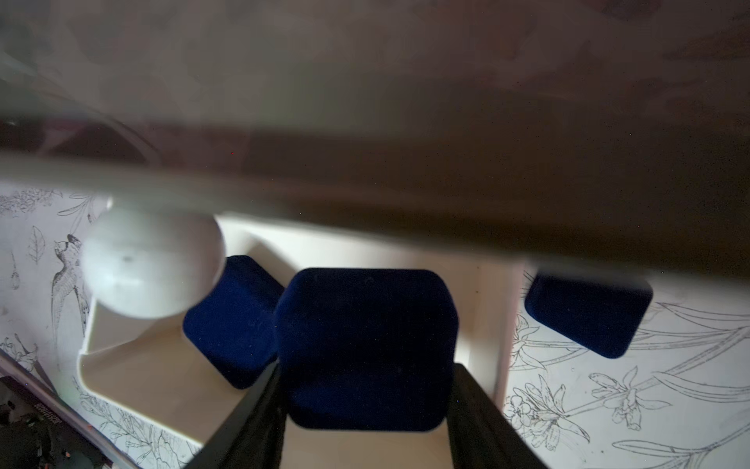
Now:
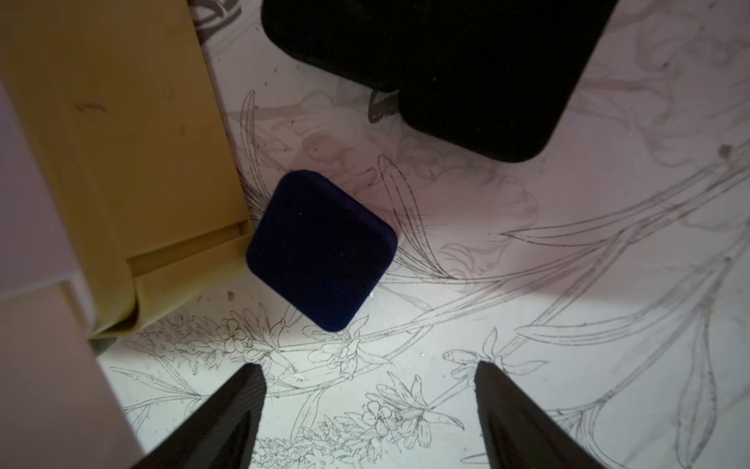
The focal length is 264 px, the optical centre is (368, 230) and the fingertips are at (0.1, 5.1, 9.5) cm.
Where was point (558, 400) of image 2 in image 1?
[673, 438]
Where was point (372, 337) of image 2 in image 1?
[536, 344]
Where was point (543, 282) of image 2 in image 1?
[681, 344]
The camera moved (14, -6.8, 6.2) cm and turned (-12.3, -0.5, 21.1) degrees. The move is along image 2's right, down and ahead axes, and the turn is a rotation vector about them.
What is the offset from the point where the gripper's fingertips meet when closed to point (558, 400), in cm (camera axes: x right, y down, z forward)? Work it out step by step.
In image 1: (673, 438)
Lens distortion: small
Corrected for the turn = (673, 438) rotated by (12.3, 0.5, -21.1) degrees = (691, 253)
Parallax in y = 253 − 400 = -147 px
Pixels from centre = 253 − 230 = 23 px
Depth = (focal length × move down − pixels from centre × move ahead) ÷ parallax = (264 × (-6.8) − 23 × 6.2) ÷ (-147) = (-1795.2 − 142.6) ÷ (-147) = -1937.8 ÷ (-147) = 13.2 cm
Right of the camera ≈ 9.5 cm
Down from the camera ≈ 8.0 cm
From the fingertips = (right, down, depth) − fingertips = (9.5, 8.0, 13.2) − (0.1, 5.1, 9.5) = (9.4, 2.9, 3.7) cm
Would the fingertips close on that exact spot? no
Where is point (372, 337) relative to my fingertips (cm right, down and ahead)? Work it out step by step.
In image 1: (536, 344)
Lens distortion: small
Corrected for the turn = (536, 344) rotated by (12.3, 0.5, -21.1) degrees = (551, 219)
Parallax in x = 551 − 372 = 179 px
Pixels from centre = 551 − 368 = 183 px
Depth = (focal length × move right − pixels from centre × move ahead) ÷ parallax = (264 × 14 − 183 × 6.2) ÷ 179 = (3696 − 1134.6) ÷ 179 = 2561.4 ÷ 179 = 14.3 cm
Right of the camera ≈ 0.2 cm
Down from the camera ≈ 5.5 cm
From the fingertips = (right, down, depth) − fingertips = (0.2, 5.5, 14.3) − (0.1, 5.1, 9.5) = (0.1, 0.4, 4.8) cm
Would the fingertips close on that exact spot? no
